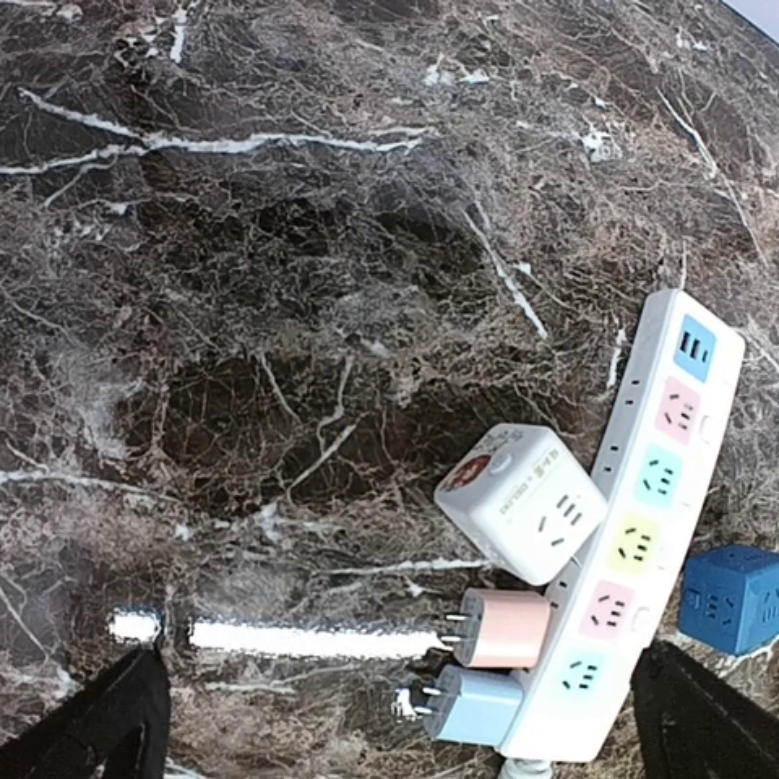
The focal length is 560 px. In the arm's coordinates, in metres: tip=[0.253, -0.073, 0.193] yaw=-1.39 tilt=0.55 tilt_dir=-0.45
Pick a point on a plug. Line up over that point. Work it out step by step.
Plug: at (500, 624)
Where the gripper would land: (279, 511)
Gap right in the image ≈ 0.107 m
Gap up in the image ≈ -0.064 m
Image right, in the arm's axes = (cos(yaw), sin(yaw)) = (cos(-1.39), sin(-1.39)) = (0.180, -0.984)
Image up, in the arm's axes = (-sin(yaw), cos(yaw)) = (0.984, 0.180)
Move = gap right × image right + gap up × image up = 0.107 × (0.180, -0.984) + (-0.064) × (0.984, 0.180) = (-0.044, -0.117) m
Goal = tip + move = (0.253, -0.073) + (-0.044, -0.117) = (0.209, -0.190) m
Length of the move = √((-0.044)² + (-0.117)²) = 0.125 m
Lined up before moving (within 0.02 m)? 0.125 ≥ 0.02, so no
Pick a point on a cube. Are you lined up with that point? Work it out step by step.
Cube: at (735, 585)
Where the gripper would land: (279, 511)
Gap right in the image ≈ 0.272 m
Gap up in the image ≈ -0.071 m
Image right, in the arm's axes = (cos(yaw), sin(yaw)) = (cos(-1.39), sin(-1.39)) = (0.180, -0.984)
Image up, in the arm's axes = (-sin(yaw), cos(yaw)) = (0.984, 0.180)
Move = gap right × image right + gap up × image up = 0.272 × (0.180, -0.984) + (-0.071) × (0.984, 0.180) = (-0.021, -0.280) m
Goal = tip + move = (0.253, -0.073) + (-0.021, -0.280) = (0.232, -0.353) m
Length of the move = √((-0.021)² + (-0.280)²) = 0.281 m
Lined up (within 0.02 m)? 0.281 ≥ 0.02, so no
